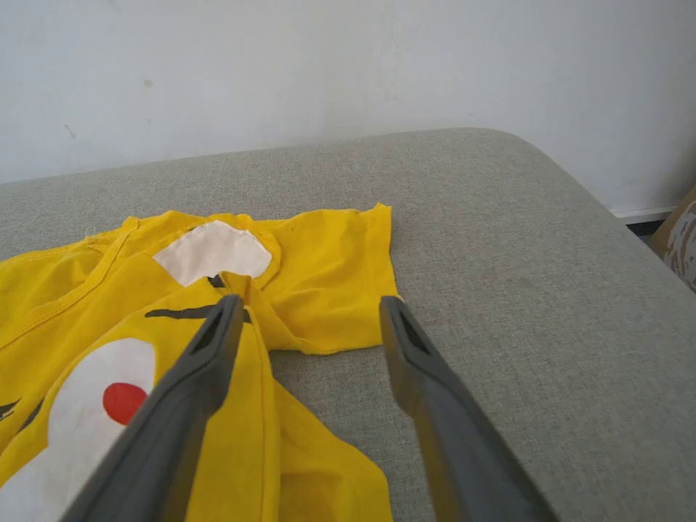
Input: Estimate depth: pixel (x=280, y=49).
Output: ~16.5in
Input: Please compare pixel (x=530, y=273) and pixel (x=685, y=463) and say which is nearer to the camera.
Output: pixel (x=685, y=463)
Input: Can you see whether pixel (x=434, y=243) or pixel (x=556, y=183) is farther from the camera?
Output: pixel (x=556, y=183)
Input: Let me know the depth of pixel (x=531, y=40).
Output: ~18.5in
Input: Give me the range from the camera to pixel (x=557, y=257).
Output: ~10.9in
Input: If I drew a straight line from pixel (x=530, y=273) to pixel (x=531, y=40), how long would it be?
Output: ~14.7in
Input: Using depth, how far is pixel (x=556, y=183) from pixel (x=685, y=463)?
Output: ~9.8in
